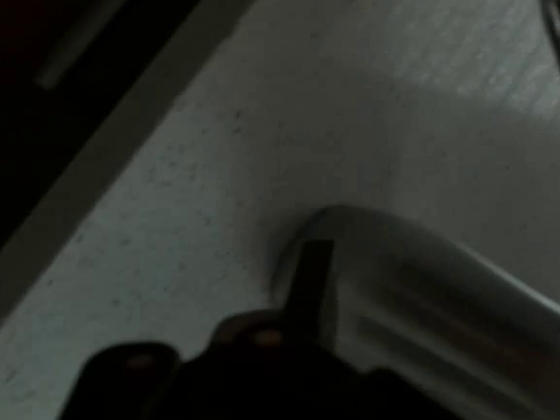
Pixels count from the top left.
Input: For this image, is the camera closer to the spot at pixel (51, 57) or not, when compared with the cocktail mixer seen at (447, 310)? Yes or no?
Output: no
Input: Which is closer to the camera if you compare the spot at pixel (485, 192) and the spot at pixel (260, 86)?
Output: the spot at pixel (260, 86)
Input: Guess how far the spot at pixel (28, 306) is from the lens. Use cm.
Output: around 27.5 cm
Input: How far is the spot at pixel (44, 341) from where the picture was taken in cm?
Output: around 28.2 cm
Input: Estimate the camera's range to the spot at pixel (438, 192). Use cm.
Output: around 39.5 cm
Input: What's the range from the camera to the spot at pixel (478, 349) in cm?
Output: around 28.5 cm
